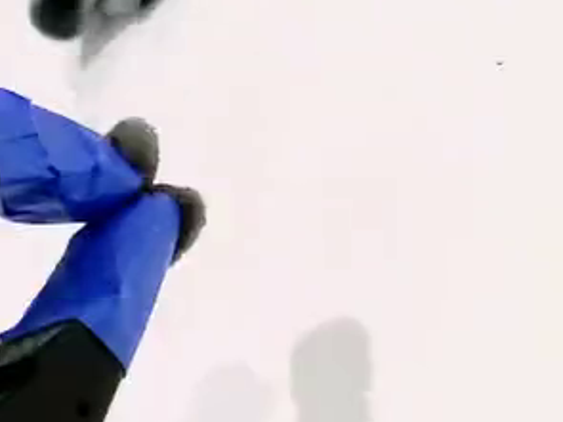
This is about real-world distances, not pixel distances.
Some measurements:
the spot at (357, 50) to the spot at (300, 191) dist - 1.2 in.
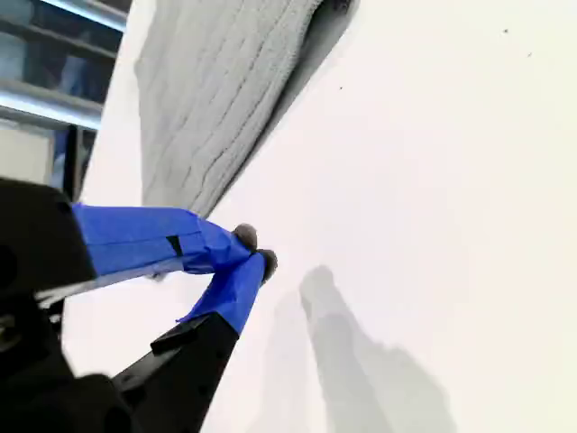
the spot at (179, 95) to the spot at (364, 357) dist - 9.2 in.
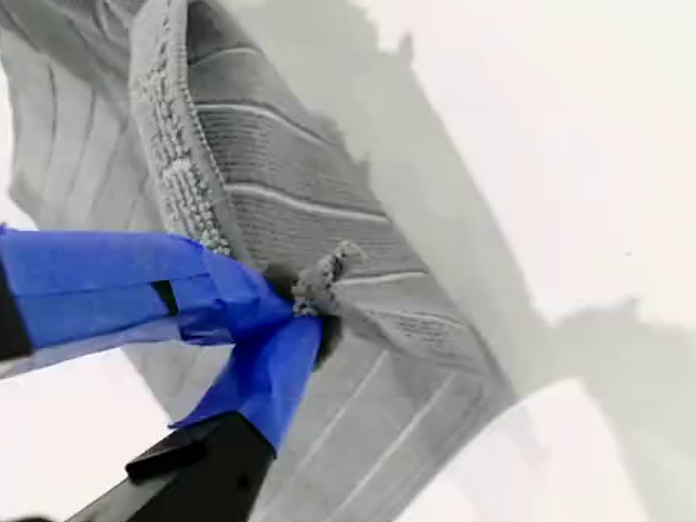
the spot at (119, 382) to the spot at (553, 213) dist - 9.8 in.
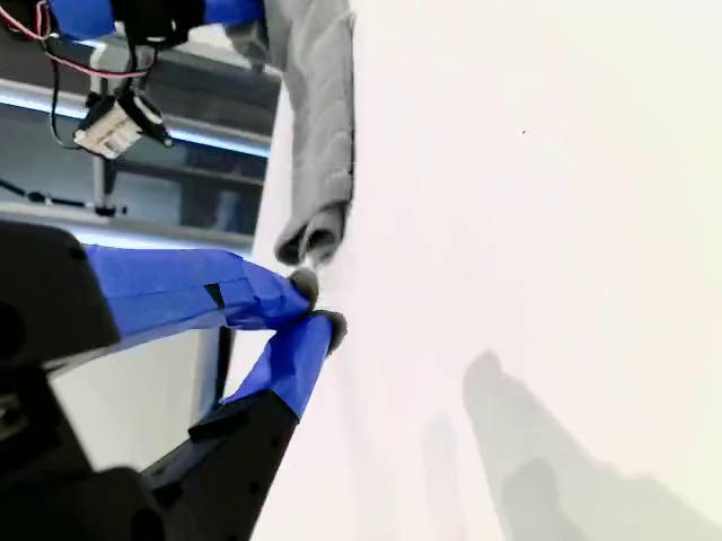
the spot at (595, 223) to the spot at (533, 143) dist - 1.4 in.
